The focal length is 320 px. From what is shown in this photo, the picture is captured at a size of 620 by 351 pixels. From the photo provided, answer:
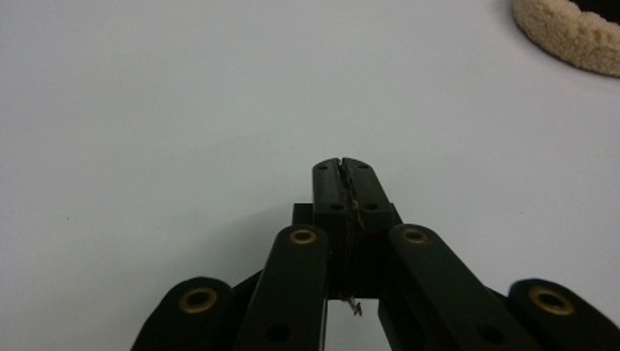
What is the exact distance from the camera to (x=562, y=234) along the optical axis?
15.5cm

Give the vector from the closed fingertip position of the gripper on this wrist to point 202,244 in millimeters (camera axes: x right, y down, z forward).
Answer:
(-54, 36, 37)

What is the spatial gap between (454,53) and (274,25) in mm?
135

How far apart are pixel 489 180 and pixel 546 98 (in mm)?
89

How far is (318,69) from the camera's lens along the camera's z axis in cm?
21.5

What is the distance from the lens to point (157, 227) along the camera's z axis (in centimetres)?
14.9

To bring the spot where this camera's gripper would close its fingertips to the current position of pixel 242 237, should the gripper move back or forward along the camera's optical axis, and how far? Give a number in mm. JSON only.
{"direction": "forward", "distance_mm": 40}

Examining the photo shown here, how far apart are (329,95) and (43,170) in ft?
0.534

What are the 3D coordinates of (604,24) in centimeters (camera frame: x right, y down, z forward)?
(20.1, -10.3, 21.6)

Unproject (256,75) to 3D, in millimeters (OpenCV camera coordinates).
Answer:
(-35, -66, 209)

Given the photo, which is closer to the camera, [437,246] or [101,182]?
[437,246]

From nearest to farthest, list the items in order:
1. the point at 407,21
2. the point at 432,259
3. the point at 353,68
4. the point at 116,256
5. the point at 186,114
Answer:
the point at 432,259, the point at 116,256, the point at 186,114, the point at 353,68, the point at 407,21

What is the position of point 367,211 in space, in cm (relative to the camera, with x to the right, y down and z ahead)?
(1.5, 0.9, 8.1)

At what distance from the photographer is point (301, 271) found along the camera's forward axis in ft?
0.207

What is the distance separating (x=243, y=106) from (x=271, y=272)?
149 millimetres

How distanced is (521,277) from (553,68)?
0.170 metres

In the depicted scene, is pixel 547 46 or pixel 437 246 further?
pixel 547 46

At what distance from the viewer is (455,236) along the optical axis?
153 millimetres

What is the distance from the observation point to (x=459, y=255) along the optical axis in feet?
0.485

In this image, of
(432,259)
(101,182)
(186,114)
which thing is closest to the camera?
(432,259)

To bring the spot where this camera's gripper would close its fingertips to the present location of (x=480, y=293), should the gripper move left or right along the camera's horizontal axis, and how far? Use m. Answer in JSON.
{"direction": "right", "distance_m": 0.026}

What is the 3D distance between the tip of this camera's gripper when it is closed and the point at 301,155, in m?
0.068

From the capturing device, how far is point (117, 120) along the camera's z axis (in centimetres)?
18.3

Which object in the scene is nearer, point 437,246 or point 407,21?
point 437,246

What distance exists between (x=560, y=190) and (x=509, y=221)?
0.131ft

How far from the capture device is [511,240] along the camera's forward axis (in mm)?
153

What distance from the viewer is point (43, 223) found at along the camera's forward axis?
147mm
